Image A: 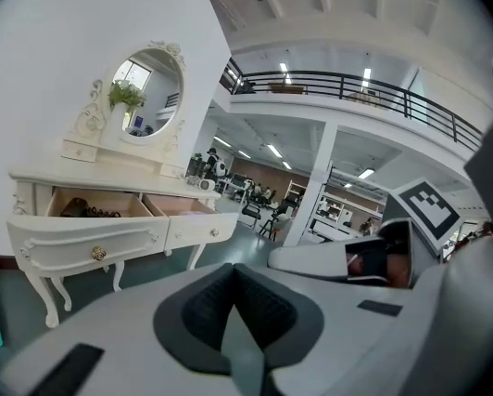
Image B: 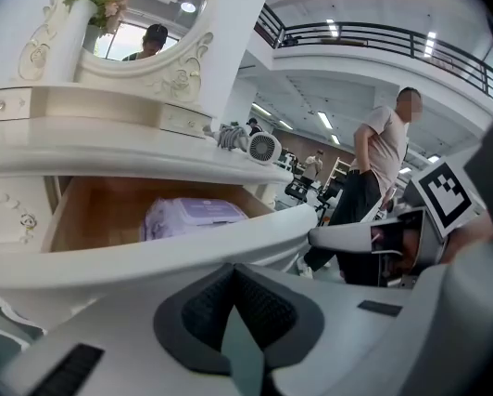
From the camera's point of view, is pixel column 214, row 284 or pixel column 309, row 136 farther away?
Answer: Pixel column 309, row 136 is further away.
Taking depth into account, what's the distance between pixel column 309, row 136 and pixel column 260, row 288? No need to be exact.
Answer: Just about 215in.
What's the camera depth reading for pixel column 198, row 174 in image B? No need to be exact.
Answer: 7in or so.
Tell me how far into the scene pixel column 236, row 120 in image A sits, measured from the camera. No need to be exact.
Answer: About 145in from the camera.
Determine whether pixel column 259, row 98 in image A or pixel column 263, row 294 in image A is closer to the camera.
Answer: The nearer one is pixel column 263, row 294 in image A.
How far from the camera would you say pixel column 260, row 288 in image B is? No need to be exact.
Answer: The camera is 3in from pixel column 260, row 288 in image B.
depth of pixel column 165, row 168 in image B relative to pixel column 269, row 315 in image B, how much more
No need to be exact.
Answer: The gap is 3in.
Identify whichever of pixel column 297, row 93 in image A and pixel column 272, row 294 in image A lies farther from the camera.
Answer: It would be pixel column 297, row 93 in image A.
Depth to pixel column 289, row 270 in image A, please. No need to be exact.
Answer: 4in.
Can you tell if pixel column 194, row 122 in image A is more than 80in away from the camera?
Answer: no
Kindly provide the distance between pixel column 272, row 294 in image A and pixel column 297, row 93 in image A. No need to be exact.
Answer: 145in
